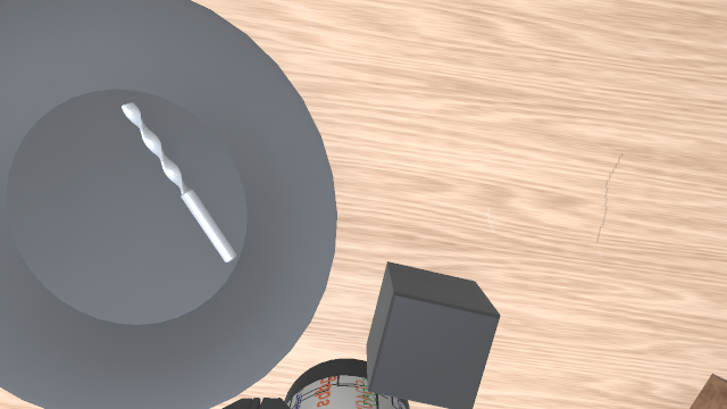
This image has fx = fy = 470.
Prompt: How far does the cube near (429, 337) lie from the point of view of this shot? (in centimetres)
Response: ~17 centimetres

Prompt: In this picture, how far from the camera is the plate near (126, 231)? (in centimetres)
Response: ~20 centimetres

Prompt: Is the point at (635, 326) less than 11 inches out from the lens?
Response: yes

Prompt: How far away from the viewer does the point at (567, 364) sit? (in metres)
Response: ~0.21 metres

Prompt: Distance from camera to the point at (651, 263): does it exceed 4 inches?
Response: yes

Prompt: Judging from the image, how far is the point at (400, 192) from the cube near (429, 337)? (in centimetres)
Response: ~6 centimetres

